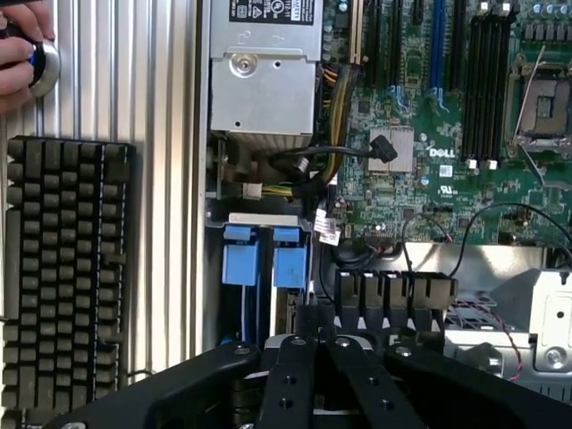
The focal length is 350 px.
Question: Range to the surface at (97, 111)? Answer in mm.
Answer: Somewhere near 379 millimeters.

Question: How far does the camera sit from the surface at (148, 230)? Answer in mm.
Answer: About 386 millimeters.

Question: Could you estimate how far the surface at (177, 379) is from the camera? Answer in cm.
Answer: That's 8.9 centimeters.

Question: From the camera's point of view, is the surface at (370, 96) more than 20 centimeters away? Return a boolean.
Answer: True

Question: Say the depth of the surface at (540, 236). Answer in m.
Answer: Close to 0.368 meters.

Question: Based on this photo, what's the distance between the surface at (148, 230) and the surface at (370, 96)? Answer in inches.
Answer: About 10.9 inches, straight-line.

